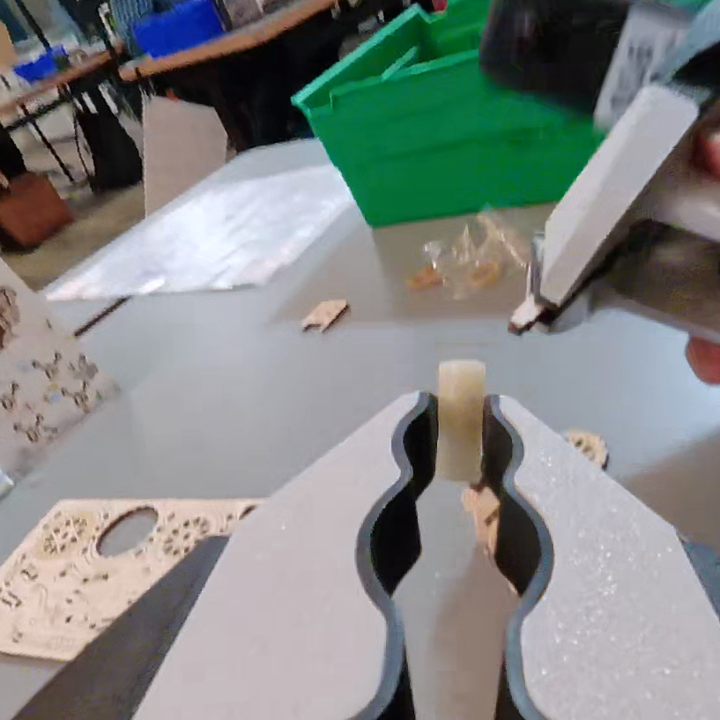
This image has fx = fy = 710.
Of pixel (681, 355) and pixel (9, 352), the camera is closer to pixel (681, 355).
Measured from the camera, the farther of pixel (526, 166) and pixel (627, 406) is pixel (526, 166).
Measured from the camera, pixel (170, 405) is 46 cm away.
The camera's distance to pixel (64, 409) comes out to 48 cm.
The vector from pixel (627, 406) to pixel (681, 355) has a length of 4 cm.
Measured from the camera, pixel (200, 386) is 46 cm away.
